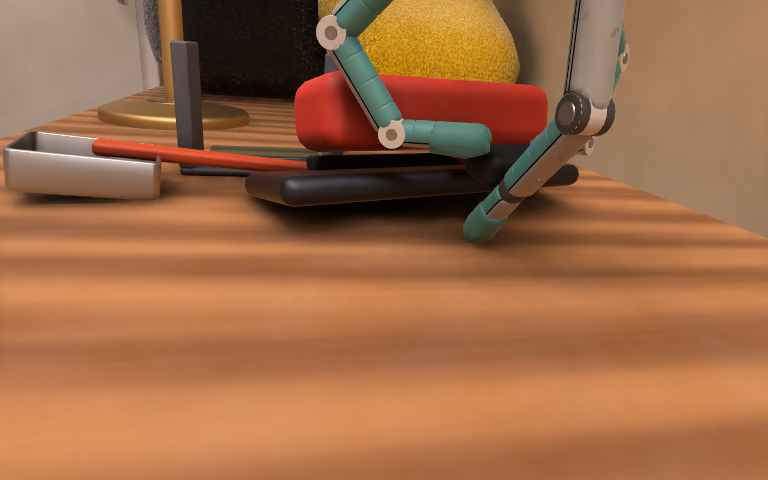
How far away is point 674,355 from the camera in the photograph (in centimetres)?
15.8

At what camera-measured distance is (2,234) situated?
0.205m

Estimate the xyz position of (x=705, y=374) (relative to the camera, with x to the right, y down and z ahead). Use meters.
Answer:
(0.102, 0.043, 0.149)

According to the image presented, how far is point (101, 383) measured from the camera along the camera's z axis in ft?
0.403

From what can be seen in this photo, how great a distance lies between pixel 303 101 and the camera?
0.251m

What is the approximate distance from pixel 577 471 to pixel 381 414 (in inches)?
1.87

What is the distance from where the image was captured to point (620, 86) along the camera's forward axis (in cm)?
54.7

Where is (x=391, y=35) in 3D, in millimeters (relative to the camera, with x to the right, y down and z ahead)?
(10, -268, 617)

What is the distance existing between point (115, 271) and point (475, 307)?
0.139 metres

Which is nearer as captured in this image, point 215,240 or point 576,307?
point 576,307

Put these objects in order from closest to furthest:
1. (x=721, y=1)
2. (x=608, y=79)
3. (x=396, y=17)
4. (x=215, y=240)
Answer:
1. (x=608, y=79)
2. (x=215, y=240)
3. (x=721, y=1)
4. (x=396, y=17)

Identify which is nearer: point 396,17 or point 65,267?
point 65,267

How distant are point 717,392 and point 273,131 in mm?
470

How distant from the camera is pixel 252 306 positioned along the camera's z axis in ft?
0.543

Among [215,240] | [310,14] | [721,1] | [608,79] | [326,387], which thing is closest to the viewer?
[326,387]

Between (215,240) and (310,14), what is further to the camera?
(310,14)

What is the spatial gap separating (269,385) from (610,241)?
211 mm

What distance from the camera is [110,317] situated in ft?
0.498

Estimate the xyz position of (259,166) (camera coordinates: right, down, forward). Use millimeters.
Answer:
(-79, -46, 298)

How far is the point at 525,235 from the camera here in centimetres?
26.1

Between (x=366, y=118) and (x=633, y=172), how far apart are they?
41.0 cm

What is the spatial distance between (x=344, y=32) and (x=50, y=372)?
165mm

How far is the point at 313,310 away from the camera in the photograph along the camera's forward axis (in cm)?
16.6
